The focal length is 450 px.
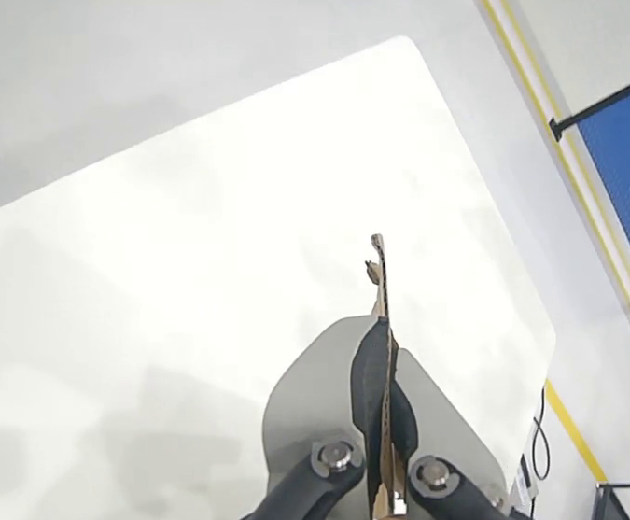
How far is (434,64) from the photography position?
2.131 meters

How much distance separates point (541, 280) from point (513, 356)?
1.699 m

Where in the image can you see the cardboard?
(381,274)

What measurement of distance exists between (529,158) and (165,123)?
81.66 inches

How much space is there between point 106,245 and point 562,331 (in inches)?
90.75

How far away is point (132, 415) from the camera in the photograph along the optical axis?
12.10 inches

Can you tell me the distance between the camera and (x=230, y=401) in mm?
355

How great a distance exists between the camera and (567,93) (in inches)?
109.07

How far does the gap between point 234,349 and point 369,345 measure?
274 mm

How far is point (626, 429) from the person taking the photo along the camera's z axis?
226.4 cm

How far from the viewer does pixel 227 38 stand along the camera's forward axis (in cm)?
139.7

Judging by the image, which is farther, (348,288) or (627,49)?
(627,49)

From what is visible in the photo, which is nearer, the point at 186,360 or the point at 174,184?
the point at 186,360

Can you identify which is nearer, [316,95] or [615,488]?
[316,95]

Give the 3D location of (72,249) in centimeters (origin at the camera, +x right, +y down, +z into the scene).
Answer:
(-16.0, -0.5, 32.8)

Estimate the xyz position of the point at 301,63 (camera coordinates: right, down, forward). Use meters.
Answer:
(-0.033, -0.608, 1.562)

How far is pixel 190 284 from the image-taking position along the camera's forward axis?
0.373 meters

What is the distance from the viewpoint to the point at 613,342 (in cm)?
253.7
